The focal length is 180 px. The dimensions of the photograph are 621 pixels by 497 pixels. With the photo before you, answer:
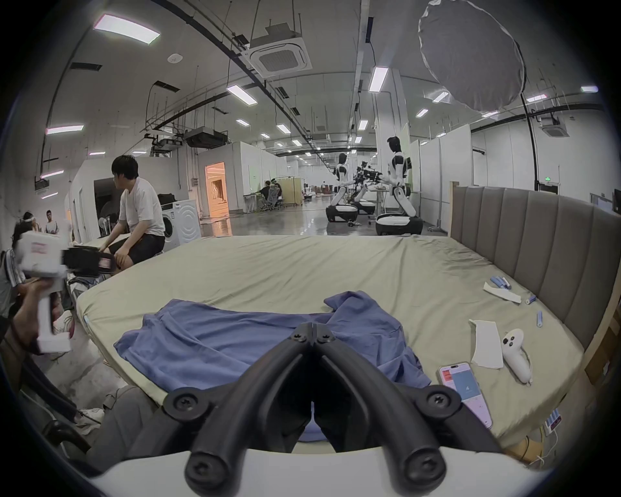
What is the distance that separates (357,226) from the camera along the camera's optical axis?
371.5 cm

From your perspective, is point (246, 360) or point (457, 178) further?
point (457, 178)

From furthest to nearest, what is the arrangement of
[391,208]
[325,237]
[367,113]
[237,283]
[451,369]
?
[367,113] → [391,208] → [325,237] → [237,283] → [451,369]

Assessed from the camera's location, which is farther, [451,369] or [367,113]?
[367,113]

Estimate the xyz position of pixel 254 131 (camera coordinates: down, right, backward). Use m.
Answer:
(-5.261, -2.510, -6.994)

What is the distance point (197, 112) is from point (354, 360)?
8.72 metres

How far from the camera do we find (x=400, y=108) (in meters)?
4.52

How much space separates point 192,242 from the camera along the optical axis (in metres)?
1.26

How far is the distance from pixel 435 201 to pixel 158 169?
891.8cm

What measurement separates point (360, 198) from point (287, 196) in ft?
11.62

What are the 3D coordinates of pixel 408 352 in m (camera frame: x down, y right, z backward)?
(0.182, 0.171, -0.260)

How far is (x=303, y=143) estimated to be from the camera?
7389 mm

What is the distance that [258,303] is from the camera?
48.5 cm

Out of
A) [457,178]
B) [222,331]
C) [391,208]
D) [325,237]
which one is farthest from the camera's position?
[391,208]

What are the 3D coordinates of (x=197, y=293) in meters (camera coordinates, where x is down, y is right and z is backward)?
(0.152, -0.376, -0.530)

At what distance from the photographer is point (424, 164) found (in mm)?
3298

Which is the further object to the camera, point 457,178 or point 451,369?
point 457,178

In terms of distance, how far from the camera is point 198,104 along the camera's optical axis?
3.45 meters

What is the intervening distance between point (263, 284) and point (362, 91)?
7.59 meters

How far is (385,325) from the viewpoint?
1.128 feet

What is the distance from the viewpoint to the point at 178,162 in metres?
5.93

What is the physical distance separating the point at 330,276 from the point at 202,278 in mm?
495

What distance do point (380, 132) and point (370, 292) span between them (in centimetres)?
642.5
